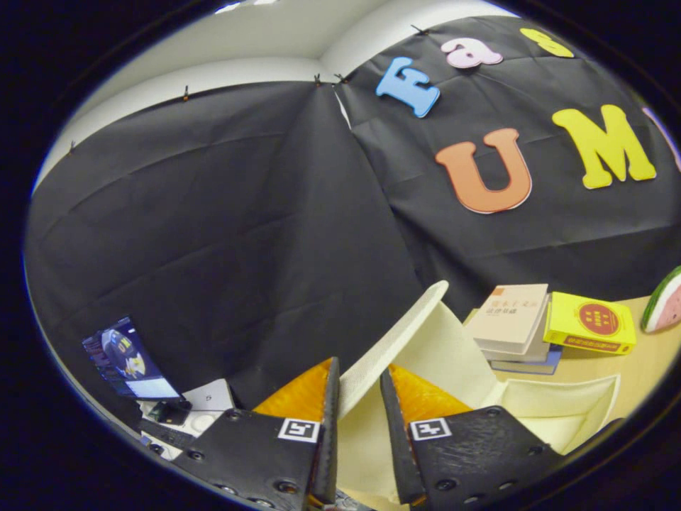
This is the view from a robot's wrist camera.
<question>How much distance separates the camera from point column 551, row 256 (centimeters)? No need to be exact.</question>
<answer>53 cm</answer>
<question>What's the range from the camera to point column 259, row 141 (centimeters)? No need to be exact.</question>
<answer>75 cm</answer>
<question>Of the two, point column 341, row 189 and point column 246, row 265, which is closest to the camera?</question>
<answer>point column 246, row 265</answer>
